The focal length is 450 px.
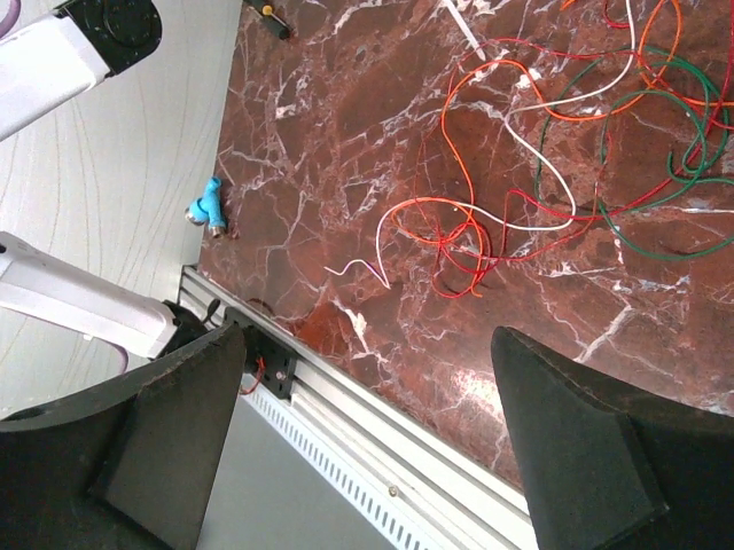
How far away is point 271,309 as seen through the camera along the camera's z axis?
0.63 metres

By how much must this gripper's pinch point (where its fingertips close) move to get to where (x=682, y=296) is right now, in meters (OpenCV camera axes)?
(0.205, -0.007, 0.135)

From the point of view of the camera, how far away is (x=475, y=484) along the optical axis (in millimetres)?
385

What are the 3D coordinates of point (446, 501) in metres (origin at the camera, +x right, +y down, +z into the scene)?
(0.069, 0.200, 0.402)

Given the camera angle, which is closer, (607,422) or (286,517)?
(607,422)

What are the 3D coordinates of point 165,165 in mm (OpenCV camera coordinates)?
(-360, -200, 789)

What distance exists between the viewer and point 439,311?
0.42 m

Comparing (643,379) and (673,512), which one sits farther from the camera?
(643,379)

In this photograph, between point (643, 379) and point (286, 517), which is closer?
point (643, 379)

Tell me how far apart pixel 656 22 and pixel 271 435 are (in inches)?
23.47

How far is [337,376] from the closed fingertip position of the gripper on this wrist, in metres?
0.39

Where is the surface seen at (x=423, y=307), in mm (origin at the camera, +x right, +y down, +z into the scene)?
(52, 28, 436)

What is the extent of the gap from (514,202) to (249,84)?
0.53m

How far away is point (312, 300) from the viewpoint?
565 millimetres

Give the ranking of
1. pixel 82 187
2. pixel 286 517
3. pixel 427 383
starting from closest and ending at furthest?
pixel 427 383
pixel 286 517
pixel 82 187

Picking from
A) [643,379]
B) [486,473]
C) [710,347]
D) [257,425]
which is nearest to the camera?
[710,347]

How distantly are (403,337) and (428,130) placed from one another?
0.21 m

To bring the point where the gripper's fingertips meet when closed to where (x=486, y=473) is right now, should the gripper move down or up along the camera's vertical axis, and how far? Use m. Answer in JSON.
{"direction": "down", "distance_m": 0.146}

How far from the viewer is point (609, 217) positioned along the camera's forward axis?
0.32 metres

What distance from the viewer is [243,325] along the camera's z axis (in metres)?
0.67

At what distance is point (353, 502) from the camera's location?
48.8cm

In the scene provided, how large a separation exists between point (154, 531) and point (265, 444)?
57.1 centimetres

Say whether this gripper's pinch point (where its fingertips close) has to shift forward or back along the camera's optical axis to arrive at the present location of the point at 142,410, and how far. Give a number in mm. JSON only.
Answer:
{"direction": "back", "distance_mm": 66}

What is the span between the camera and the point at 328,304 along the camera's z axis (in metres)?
0.54

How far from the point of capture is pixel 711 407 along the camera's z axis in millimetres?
271

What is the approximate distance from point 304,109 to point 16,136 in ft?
1.40

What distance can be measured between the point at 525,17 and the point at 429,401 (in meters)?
0.35
